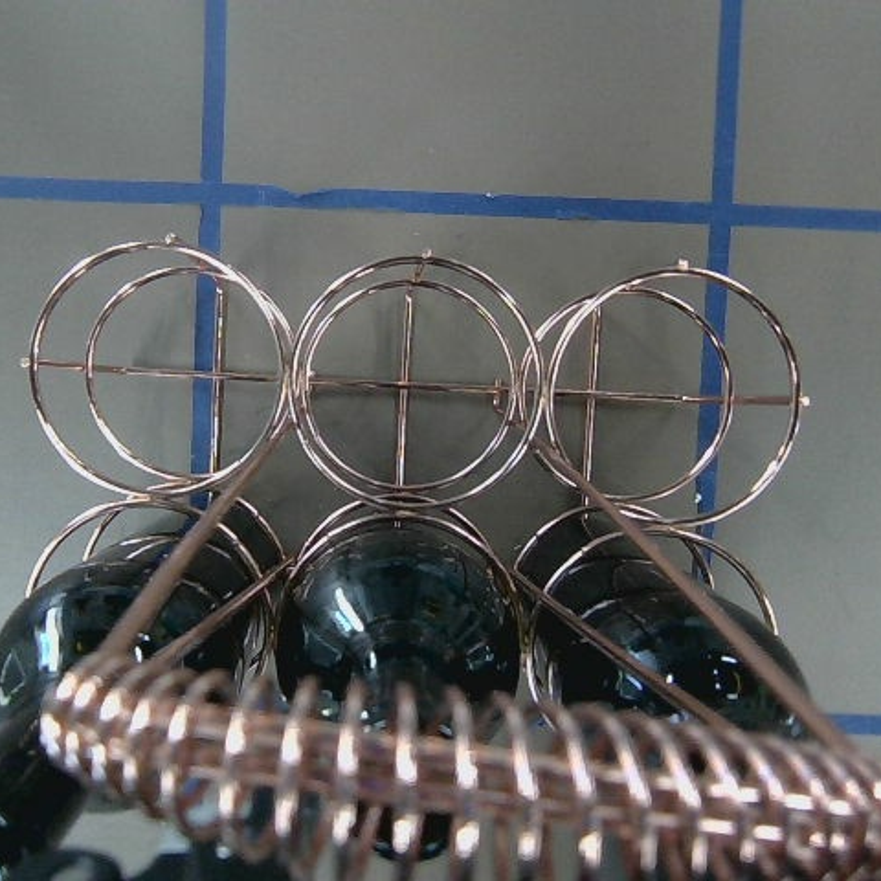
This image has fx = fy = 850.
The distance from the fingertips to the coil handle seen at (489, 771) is 1.9 inches.
